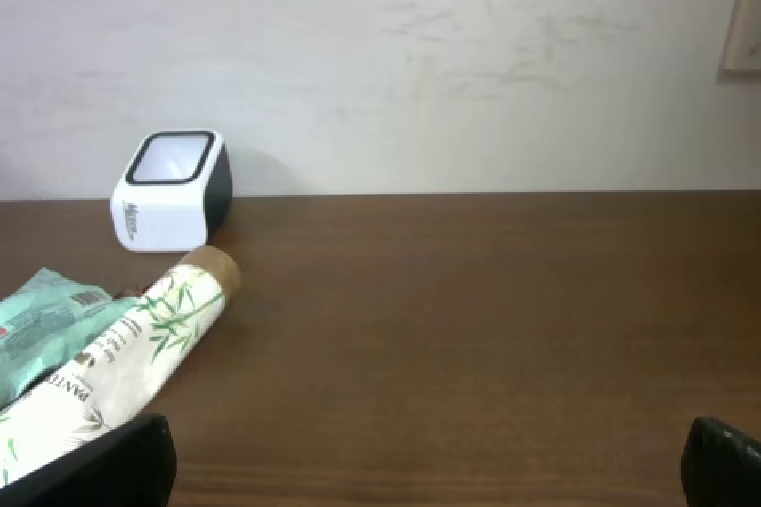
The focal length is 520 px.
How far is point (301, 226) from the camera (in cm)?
56.3
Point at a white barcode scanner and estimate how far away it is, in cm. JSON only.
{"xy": [171, 192], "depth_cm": 49.1}
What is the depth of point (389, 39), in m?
0.549
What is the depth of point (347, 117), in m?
0.590
